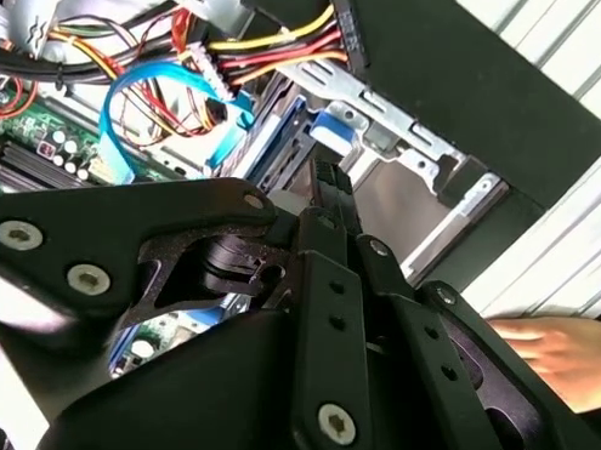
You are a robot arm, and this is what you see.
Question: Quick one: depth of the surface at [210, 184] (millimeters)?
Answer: I'd say 112 mm.

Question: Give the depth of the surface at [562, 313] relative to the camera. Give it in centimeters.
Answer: 43.7 cm.

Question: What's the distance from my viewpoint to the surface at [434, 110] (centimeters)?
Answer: Estimated at 16.6 cm.

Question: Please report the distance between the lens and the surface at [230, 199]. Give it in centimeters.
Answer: Its depth is about 11.0 cm.

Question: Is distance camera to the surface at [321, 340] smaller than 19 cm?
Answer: Yes

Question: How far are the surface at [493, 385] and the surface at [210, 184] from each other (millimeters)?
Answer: ~78 mm

